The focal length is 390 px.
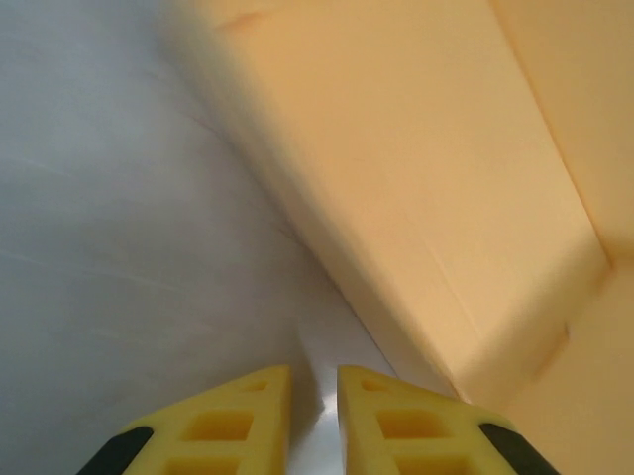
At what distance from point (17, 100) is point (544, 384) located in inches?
6.00

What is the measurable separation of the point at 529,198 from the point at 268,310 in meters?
0.092

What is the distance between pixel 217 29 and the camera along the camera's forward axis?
0.300ft

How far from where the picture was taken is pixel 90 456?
79mm

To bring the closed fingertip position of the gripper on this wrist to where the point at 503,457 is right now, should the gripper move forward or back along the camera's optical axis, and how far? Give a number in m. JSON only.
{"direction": "back", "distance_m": 0.038}

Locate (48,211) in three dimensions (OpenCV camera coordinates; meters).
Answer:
(-0.052, -0.005, 0.077)

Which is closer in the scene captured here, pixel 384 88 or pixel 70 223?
pixel 70 223

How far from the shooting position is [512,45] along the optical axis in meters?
0.123

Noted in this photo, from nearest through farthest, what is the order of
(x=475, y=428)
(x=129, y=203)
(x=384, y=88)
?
(x=475, y=428) < (x=129, y=203) < (x=384, y=88)

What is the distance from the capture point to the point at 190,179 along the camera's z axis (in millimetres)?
88

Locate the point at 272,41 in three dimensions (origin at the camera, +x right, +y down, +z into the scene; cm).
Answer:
(-0.9, -4.7, 9.1)

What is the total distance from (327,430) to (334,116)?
8.1cm

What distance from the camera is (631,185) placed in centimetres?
12.8

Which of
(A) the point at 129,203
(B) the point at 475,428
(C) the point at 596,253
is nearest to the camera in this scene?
(B) the point at 475,428

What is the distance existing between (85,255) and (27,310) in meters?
0.014

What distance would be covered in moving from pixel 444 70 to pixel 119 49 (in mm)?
86

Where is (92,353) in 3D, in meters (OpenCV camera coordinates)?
(-0.045, 0.024, 0.079)

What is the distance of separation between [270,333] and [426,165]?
62 millimetres

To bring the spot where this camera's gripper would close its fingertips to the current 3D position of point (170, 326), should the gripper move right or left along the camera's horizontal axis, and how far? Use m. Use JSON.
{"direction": "left", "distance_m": 0.032}

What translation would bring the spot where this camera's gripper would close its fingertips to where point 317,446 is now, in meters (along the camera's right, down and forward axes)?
(0.001, 0.019, 0.007)

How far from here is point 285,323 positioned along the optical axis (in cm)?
9.7

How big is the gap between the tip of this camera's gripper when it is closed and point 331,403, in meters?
0.013

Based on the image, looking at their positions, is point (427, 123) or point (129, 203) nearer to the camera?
point (129, 203)

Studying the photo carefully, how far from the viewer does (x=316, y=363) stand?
100 millimetres

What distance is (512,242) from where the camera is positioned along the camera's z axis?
122 mm

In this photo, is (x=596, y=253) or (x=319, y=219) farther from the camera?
(x=596, y=253)

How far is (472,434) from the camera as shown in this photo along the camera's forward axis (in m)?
0.060
